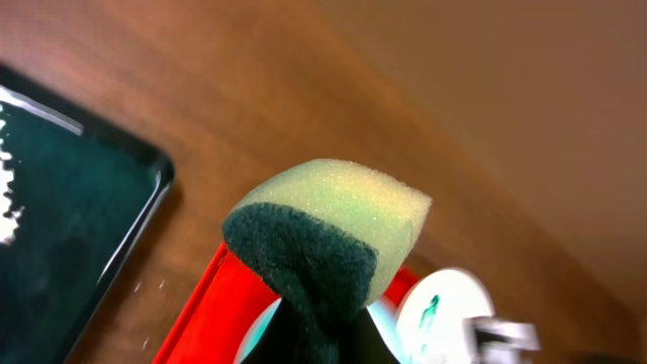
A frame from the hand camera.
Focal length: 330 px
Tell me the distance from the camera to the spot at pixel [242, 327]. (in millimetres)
321 mm or so.
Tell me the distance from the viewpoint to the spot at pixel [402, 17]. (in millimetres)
About 424 mm.
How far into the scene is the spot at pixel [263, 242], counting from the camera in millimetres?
That's 75 mm.
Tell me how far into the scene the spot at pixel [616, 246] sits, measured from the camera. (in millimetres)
Estimated at 639 mm.
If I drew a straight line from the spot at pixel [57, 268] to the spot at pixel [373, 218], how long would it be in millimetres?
Roughly 294 mm in a straight line.
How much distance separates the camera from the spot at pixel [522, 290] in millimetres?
588 mm.
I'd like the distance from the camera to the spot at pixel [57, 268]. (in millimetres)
Depth: 257 mm.
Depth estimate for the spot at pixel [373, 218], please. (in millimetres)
Close to 74 mm.
